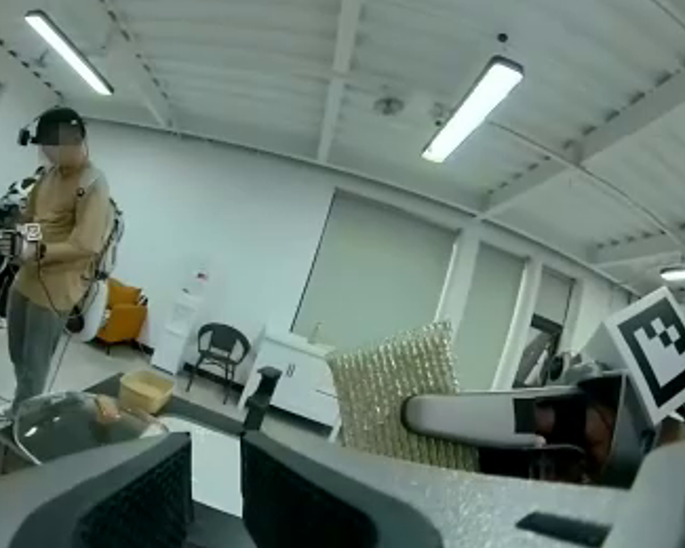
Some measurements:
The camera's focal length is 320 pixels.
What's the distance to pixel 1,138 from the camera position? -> around 230.0cm
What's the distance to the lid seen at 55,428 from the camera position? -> around 36.7cm
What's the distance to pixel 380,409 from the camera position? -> around 22.0cm
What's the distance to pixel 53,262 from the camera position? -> around 93.4cm
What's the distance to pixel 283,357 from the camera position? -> around 306.1cm
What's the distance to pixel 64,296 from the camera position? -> around 100.0cm
